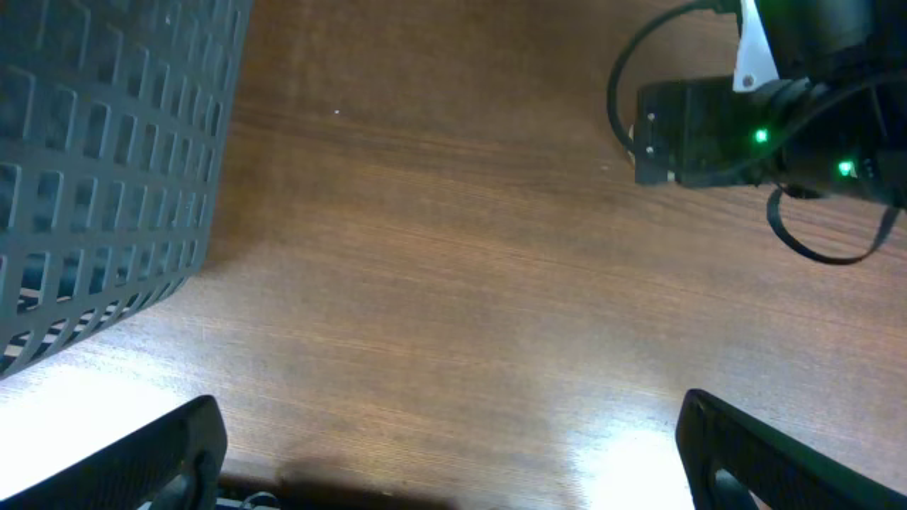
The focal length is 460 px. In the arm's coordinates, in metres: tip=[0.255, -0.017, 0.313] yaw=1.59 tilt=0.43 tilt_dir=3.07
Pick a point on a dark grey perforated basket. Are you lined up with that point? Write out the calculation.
Dark grey perforated basket: at (121, 65)
Where the gripper would land: (439, 283)
Offset right in the picture ~ -0.164 m
Offset up in the picture ~ 0.123 m
Picture right, in the arm's axes = (cos(yaw), sin(yaw)) = (cos(1.59), sin(1.59)) = (-0.019, 1.000)
Picture up, in the arm's axes = (-sin(yaw), cos(yaw)) = (-1.000, -0.019)
Move = offset right * picture right + offset up * picture up = -0.164 * (-0.019, 1.000) + 0.123 * (-1.000, -0.019) = (-0.120, -0.166) m
New position = tip + move = (0.255, -0.017) + (-0.120, -0.166) = (0.135, -0.183) m
Distance to move = sqrt((-0.120)**2 + (-0.166)**2) = 0.205 m
Lined up (within 0.02 m)? 0.205 >= 0.02, so no
